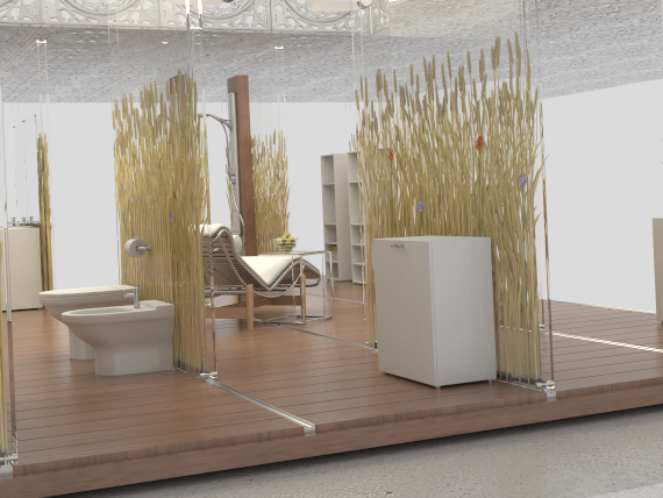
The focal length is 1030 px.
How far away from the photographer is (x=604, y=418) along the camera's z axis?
5096 mm

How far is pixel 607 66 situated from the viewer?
1577 centimetres

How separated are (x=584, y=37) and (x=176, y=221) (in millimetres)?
8185

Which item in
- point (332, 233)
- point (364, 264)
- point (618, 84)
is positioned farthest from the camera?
point (618, 84)

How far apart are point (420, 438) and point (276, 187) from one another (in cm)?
671

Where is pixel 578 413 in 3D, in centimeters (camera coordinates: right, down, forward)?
(116, 77, 495)

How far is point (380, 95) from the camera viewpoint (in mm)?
6187

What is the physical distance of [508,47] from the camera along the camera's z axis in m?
4.98

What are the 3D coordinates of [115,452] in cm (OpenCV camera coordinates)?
(-85, 79, 406)

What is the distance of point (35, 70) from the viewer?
9.89 meters

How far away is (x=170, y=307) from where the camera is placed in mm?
5953

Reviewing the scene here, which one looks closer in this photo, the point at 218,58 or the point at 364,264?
the point at 364,264

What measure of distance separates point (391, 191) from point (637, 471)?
8.19 feet

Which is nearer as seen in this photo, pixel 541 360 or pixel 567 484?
pixel 567 484

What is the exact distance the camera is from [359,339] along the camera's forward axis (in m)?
7.03

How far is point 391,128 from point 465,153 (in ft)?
2.67

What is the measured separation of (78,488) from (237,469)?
28.1 inches

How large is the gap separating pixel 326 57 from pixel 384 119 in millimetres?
7319

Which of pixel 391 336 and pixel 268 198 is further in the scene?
pixel 268 198

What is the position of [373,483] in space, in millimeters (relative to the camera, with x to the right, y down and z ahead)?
(165, 915, 4095)

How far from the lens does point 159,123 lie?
6.07 meters

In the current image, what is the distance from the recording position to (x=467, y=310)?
17.0 feet

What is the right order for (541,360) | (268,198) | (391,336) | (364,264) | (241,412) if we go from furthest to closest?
(268,198) → (364,264) → (391,336) → (541,360) → (241,412)
